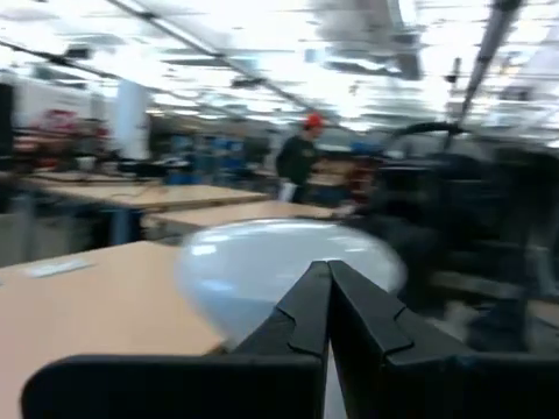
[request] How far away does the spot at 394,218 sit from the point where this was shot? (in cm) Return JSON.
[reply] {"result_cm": 27.0}
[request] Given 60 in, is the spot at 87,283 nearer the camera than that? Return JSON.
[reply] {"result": true}
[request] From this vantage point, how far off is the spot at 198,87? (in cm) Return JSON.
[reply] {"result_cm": 509.9}
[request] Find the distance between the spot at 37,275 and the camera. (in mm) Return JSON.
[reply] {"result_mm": 1047}
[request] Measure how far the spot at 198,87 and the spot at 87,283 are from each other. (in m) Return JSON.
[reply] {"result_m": 4.500}
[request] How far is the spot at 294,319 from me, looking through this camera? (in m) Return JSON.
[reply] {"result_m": 0.069}
